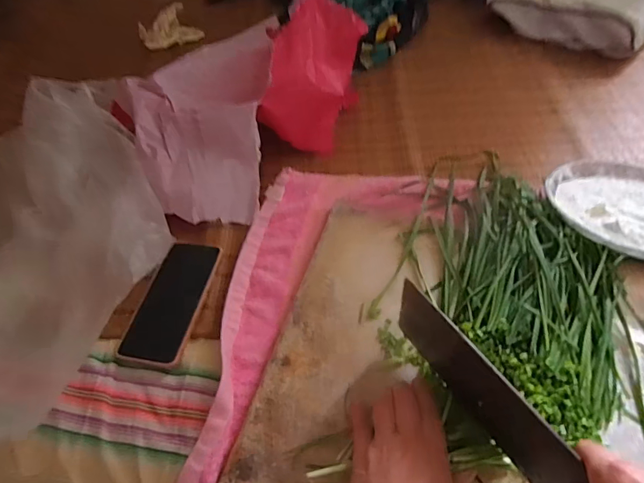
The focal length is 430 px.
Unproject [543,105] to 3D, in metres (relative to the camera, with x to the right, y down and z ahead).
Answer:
(0.346, -0.213, 0.696)

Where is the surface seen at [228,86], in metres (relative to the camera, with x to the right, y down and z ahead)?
(-0.144, -0.235, 0.649)

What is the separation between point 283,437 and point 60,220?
0.351m

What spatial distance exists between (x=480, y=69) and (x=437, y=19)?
0.656 ft

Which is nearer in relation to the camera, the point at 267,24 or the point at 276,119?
the point at 276,119

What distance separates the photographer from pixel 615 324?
1.420 ft

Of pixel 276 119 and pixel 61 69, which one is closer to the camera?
pixel 276 119

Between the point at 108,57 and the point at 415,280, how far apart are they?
724mm

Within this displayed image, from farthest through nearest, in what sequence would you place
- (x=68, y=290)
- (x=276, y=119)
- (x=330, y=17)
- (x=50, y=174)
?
(x=330, y=17), (x=276, y=119), (x=50, y=174), (x=68, y=290)

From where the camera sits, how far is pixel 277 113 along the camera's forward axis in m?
0.594

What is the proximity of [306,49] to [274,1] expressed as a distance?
1.251 feet

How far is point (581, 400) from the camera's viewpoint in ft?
1.243

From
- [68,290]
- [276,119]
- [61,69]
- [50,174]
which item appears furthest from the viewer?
[61,69]

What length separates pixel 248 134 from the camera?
58.9 cm

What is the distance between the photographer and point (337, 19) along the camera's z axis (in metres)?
0.681

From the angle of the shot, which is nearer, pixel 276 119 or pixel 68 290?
pixel 68 290

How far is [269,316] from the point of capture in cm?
48.5

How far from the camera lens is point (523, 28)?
2.660ft

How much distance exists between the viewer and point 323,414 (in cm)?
40.8

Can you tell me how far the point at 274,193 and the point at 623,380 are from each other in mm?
439

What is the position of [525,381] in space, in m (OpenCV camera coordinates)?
(0.178, 0.123, 0.382)

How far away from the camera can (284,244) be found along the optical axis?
21.46 inches

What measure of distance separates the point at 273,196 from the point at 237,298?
0.167m
